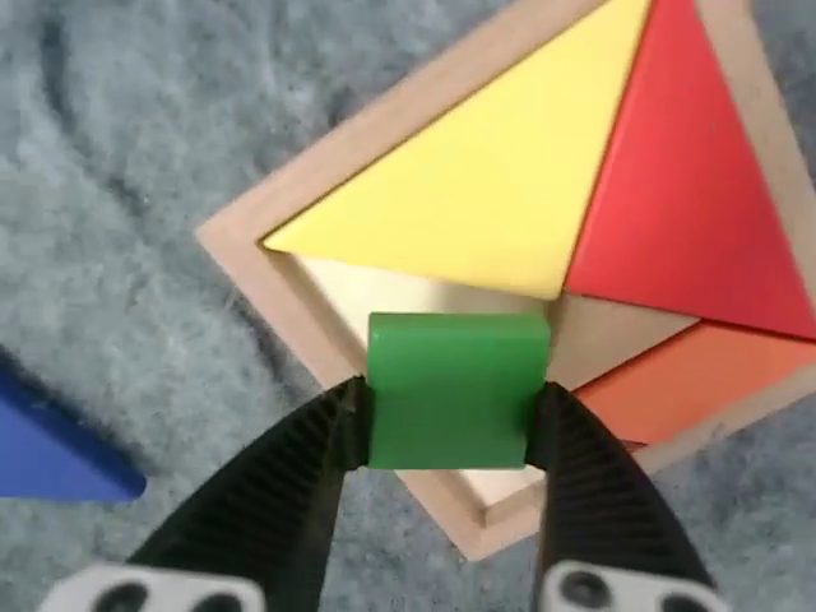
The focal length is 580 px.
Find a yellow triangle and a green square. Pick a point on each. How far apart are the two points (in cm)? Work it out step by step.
Yellow triangle: at (477, 203), depth ≈ 12.9 cm
Green square: at (454, 379), depth ≈ 11.5 cm
Gap across the image ≈ 3.8 cm
Depth gap = 12.9 − 11.5 = 1.4 cm
Total distance = √(gap across the image² + depth gap²) = √(3.8² + 1.4²) = 4.0 cm
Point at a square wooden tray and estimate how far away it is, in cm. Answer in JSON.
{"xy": [486, 510], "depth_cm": 17.1}
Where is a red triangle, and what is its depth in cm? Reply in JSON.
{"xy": [681, 236], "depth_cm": 13.3}
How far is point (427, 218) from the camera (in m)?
0.130
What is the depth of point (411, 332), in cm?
11.1
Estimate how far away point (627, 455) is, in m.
0.100
